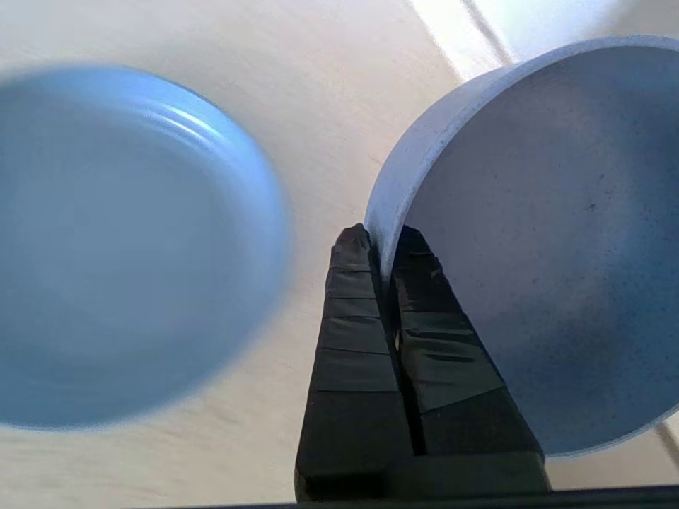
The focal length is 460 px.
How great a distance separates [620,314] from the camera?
158 millimetres

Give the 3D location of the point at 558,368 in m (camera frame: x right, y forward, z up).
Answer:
(0.078, 0.162, -0.041)

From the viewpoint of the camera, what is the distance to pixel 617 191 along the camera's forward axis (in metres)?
0.156

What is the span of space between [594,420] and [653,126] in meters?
0.095

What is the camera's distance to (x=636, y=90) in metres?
0.132

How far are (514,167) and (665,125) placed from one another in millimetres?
45

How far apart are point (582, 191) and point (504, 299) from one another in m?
0.046

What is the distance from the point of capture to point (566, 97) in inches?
5.55

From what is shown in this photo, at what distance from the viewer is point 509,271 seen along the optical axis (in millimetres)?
166

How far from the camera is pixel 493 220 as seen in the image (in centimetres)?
16.0

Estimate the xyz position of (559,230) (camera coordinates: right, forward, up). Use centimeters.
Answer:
(7.8, 16.2, 0.9)

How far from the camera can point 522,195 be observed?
0.516ft

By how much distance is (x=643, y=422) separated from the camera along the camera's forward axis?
0.141 meters

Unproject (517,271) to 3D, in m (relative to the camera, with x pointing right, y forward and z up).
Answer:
(0.065, 0.166, -0.006)

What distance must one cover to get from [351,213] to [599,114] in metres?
0.188

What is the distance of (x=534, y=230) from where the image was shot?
0.162 meters

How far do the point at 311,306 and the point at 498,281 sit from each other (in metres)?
0.138

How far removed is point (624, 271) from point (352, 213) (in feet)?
0.602
